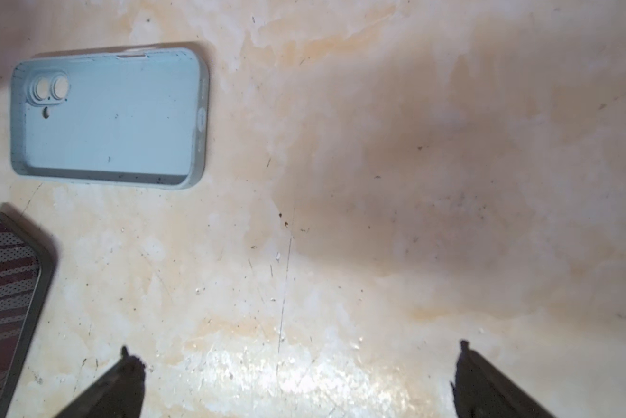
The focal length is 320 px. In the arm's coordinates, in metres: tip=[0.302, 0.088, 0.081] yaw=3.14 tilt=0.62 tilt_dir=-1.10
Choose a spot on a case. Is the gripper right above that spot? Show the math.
Case: at (107, 113)
Spot straight below the gripper: (337, 316)
Offset right in the picture ~ -0.145 m
Offset up in the picture ~ 0.110 m
Picture right, in the arm's axes = (cos(yaw), sin(yaw)) = (cos(3.14), sin(3.14)) = (-1.000, 0.002)
Picture up, in the arm's axes = (-sin(yaw), cos(yaw)) = (-0.002, -1.000)
Move = offset right * picture right + offset up * picture up = -0.145 * (-1.000, 0.002) + 0.110 * (-0.002, -1.000) = (0.145, -0.110) m
Goal = tip + move = (0.302, 0.088) + (0.145, -0.110) = (0.447, -0.022) m
Distance to move = sqrt(0.145**2 + (-0.110)**2) = 0.182 m
Lined up (within 0.02 m)? 0.182 >= 0.02, so no
